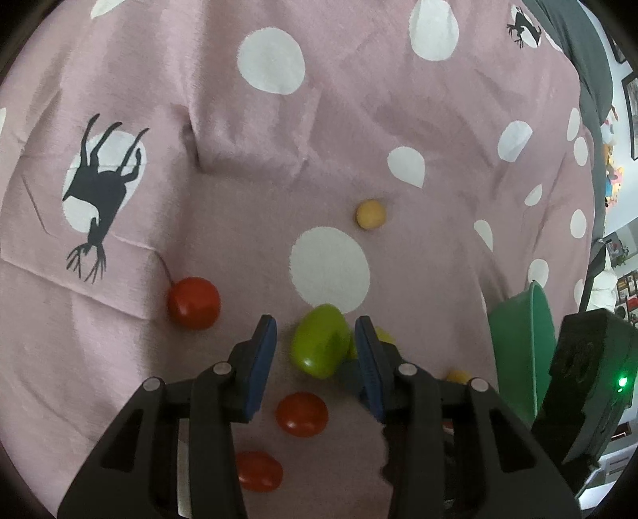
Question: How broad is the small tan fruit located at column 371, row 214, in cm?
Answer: 2.9

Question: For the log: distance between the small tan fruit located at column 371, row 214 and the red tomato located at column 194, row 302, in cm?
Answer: 15.4

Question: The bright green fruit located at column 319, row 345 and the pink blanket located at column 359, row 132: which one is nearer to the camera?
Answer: bright green fruit

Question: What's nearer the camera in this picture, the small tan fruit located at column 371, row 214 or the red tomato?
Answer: red tomato

